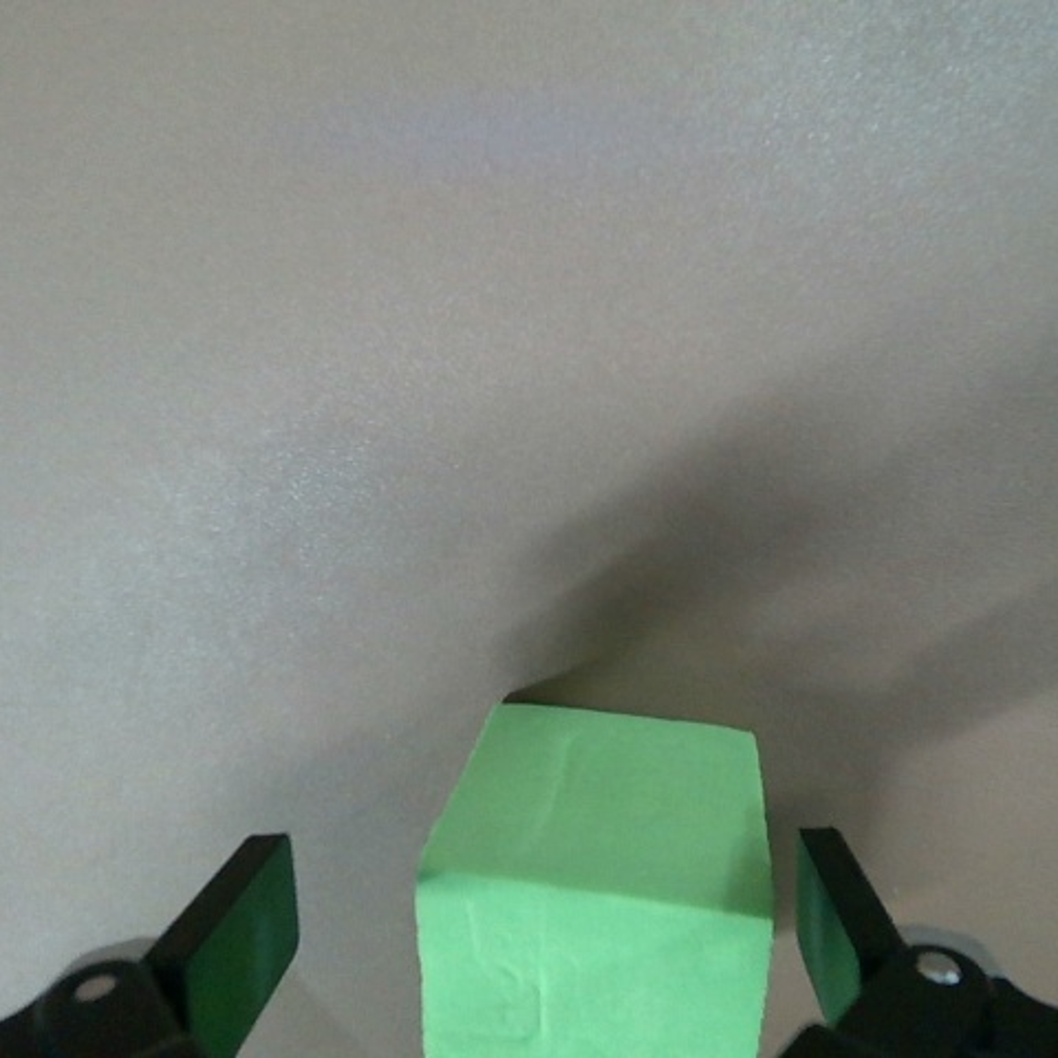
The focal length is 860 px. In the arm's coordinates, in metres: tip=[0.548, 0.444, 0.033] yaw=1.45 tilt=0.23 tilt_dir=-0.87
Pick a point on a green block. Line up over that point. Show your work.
Green block: pixel (596, 869)
Where the gripper would land: (548, 842)
Gap right in the picture ~ 0.013 m
Gap up in the picture ~ 0.013 m (measured in the arm's xy plane; from this camera angle, the point appears below the landing spot)
Picture right, in the arm's axes = (cos(yaw), sin(yaw)) = (cos(1.45), sin(1.45)) = (0.121, 0.993)
Picture up, in the arm's axes = (-sin(yaw), cos(yaw)) = (-0.993, 0.121)
Move = gap right * picture right + gap up * picture up = 0.013 * (0.121, 0.993) + 0.013 * (-0.993, 0.121) = (-0.011, 0.014) m
New position = tip + move = (0.548, 0.444) + (-0.011, 0.014) = (0.537, 0.458) m
Distance to move = sqrt((-0.011)**2 + 0.014**2) = 0.018 m
Lined up before the move (within 0.02 m)? 0.018 < 0.02, so yes
